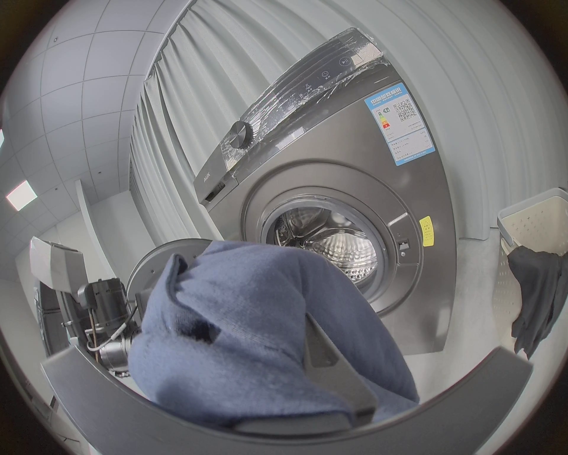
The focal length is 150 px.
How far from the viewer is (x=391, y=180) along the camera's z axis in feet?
0.672

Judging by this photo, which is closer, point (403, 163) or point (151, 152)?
point (403, 163)

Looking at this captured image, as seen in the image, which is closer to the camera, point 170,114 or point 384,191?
point 384,191

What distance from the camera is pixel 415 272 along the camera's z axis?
239 millimetres

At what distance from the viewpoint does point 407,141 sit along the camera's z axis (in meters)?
0.167

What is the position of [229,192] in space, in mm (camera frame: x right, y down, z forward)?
(-147, -93, 391)

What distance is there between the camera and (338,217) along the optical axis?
58.5 cm

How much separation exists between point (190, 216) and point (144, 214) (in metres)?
2.591

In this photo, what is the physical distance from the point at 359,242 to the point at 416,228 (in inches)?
15.11

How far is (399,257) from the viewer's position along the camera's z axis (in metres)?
0.250

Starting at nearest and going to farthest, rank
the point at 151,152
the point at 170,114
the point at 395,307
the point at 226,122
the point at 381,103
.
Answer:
the point at 381,103 → the point at 395,307 → the point at 226,122 → the point at 170,114 → the point at 151,152

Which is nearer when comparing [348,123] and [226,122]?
[348,123]

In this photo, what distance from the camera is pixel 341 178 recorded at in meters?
0.249

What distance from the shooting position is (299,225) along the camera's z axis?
698mm

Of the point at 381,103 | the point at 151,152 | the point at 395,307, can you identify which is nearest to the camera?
the point at 381,103

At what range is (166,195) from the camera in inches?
52.40

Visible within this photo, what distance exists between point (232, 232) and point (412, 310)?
53.3 centimetres

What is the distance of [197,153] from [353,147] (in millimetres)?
1283

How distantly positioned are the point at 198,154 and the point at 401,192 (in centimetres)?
135.0

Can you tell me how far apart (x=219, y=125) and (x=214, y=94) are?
9.37 inches

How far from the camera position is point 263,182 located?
0.334 metres

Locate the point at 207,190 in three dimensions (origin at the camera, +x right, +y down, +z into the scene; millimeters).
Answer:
(-230, -109, 421)

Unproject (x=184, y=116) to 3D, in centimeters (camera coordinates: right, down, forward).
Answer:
(-84.7, -93.8, 97.6)
